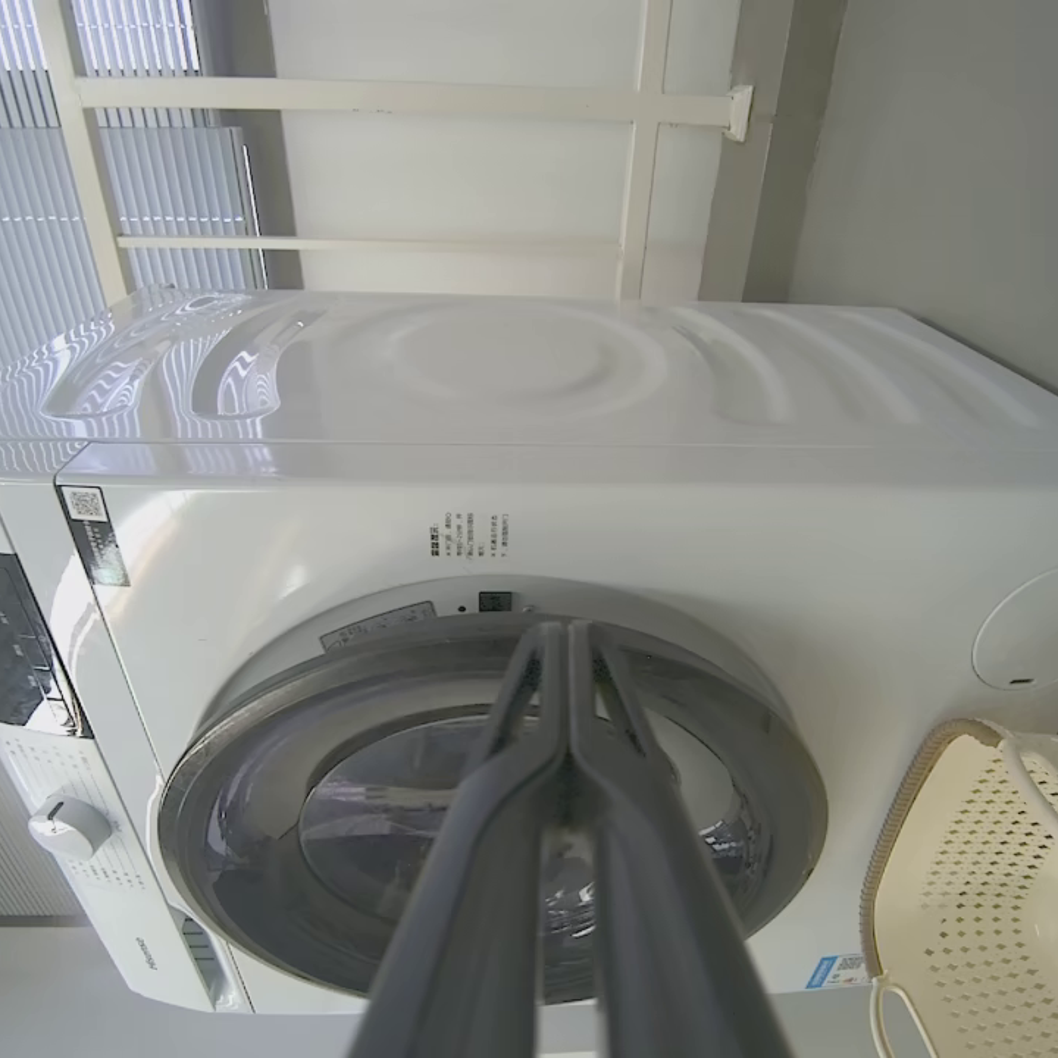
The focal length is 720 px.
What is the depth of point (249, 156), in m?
1.07
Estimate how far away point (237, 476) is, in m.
0.38
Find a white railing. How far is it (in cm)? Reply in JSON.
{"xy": [639, 105], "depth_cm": 97.9}
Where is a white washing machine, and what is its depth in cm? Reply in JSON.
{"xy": [247, 516], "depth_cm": 38.9}
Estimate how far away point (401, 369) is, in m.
0.52
